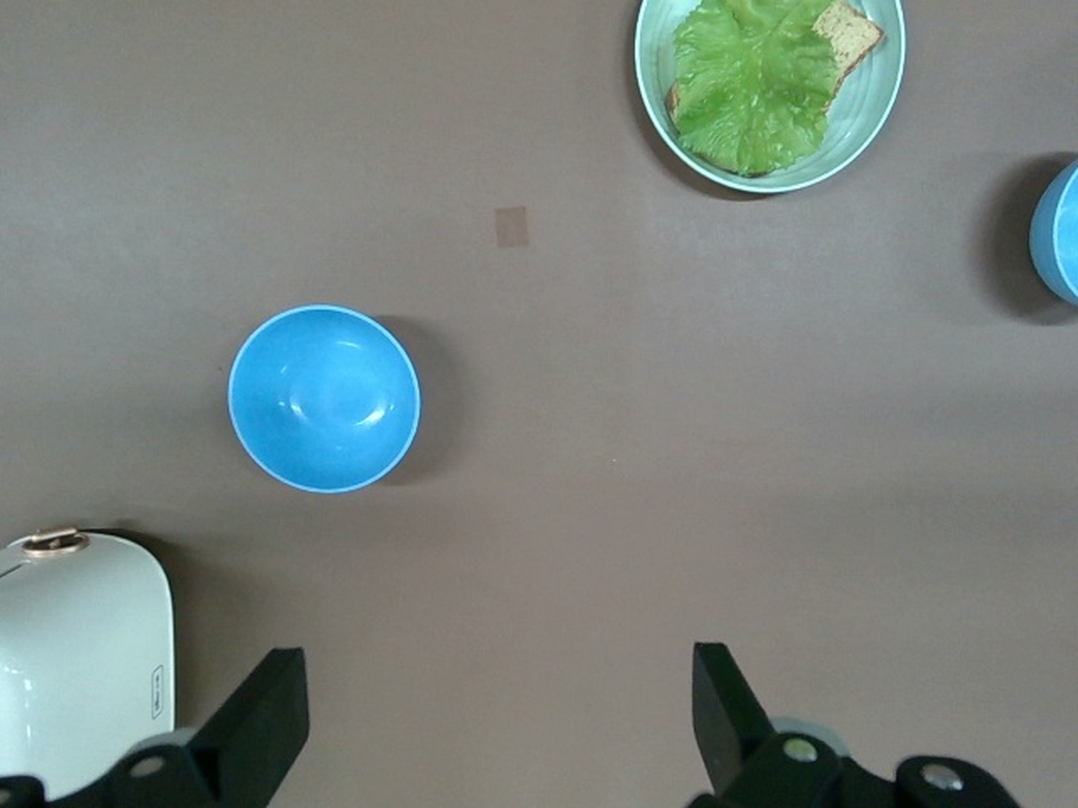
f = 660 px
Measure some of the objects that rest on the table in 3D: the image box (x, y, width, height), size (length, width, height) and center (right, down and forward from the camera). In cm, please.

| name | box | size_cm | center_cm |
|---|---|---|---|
| blue bowl | [229, 305, 192, 188] | [13.3, 12.9, 4.9] | [-15.5, -0.5, 49.3] |

